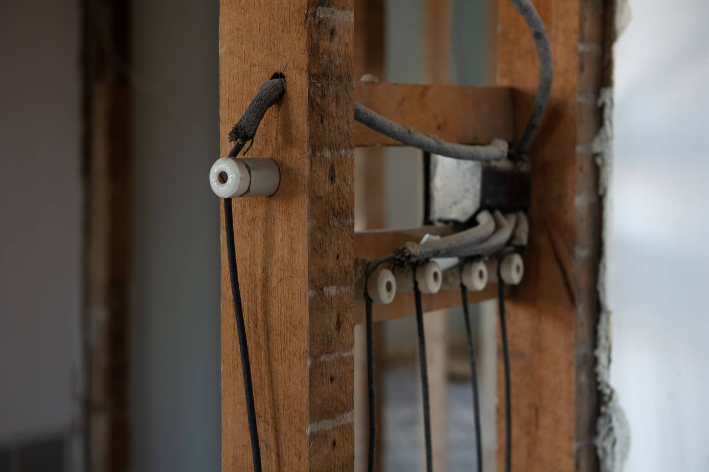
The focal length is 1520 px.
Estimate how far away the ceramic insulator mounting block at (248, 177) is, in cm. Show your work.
Opposite edges: (208, 177), (280, 177)
Physical size ~ 5.3 cm
Size in the image = 280 - 208 = 72 px
Distance from the camera = focal length * physical size / size in the image = 1520 * 5.3 / 72 = 111.9 cm
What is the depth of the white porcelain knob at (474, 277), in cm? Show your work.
Opposite edges: (474, 260), (474, 291)
Physical size ~ 2.7 cm
Size in the image = 291 - 260 = 31 px
Distance from the camera = focal length * physical size / size in the image = 1520 * 2.7 / 31 = 132.4 cm
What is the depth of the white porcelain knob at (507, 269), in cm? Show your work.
Opposite edges: (487, 268), (524, 268)
Physical size ~ 3.3 cm
Size in the image = 524 - 487 = 37 px
Distance from the camera = focal length * physical size / size in the image = 1520 * 3.3 / 37 = 135.6 cm
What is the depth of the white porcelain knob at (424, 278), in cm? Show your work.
Opposite edges: (395, 277), (442, 277)
Physical size ~ 3.9 cm
Size in the image = 442 - 395 = 47 px
Distance from the camera = focal length * physical size / size in the image = 1520 * 3.9 / 47 = 126.1 cm
